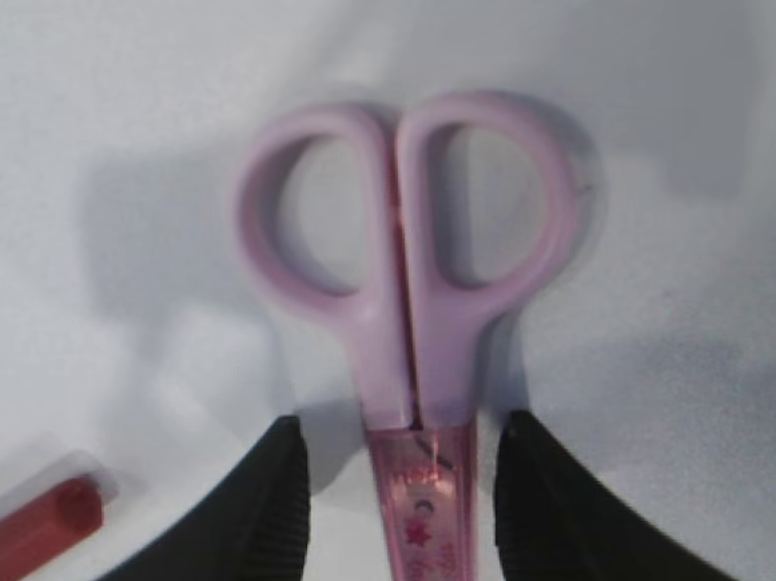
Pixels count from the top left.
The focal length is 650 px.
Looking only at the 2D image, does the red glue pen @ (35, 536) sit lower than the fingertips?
yes

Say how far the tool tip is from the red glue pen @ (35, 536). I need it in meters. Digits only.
0.07

